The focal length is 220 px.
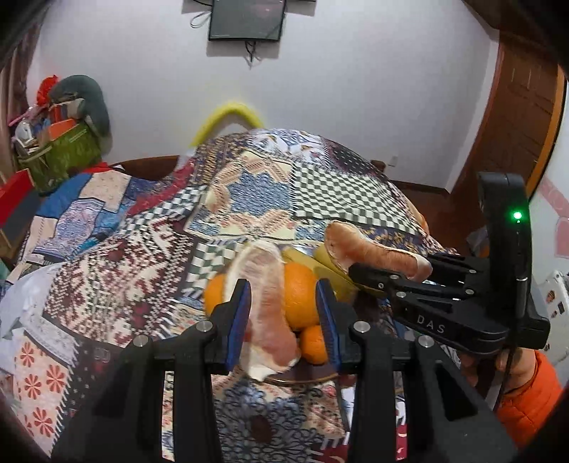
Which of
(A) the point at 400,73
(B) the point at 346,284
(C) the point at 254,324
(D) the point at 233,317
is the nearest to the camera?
(D) the point at 233,317

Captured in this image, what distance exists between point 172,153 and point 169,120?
0.772 ft

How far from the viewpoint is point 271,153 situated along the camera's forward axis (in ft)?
1.57

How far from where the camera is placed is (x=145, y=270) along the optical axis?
21.8 cm

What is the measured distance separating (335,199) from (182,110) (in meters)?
1.20

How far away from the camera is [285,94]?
1152mm

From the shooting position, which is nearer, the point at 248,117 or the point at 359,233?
the point at 359,233

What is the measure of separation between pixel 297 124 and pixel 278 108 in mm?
171

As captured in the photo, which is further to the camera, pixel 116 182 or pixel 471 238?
pixel 471 238

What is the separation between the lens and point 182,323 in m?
0.19

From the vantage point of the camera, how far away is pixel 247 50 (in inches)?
36.07

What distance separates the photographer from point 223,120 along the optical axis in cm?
118.8

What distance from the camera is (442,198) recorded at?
187.4cm

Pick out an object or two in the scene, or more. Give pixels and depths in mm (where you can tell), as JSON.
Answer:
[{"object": "wooden door", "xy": [512, 117]}, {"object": "brown plate", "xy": [306, 378], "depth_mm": 157}, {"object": "peeled pomelo segment", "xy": [267, 310], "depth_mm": 167}]

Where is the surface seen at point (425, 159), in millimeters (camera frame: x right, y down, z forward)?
(1267, -630, 1605)

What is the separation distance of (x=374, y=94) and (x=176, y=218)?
1476 millimetres

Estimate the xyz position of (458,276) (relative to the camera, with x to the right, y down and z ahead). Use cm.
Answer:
(15.0, 4.0, 14.2)

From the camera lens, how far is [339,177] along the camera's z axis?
0.50 metres
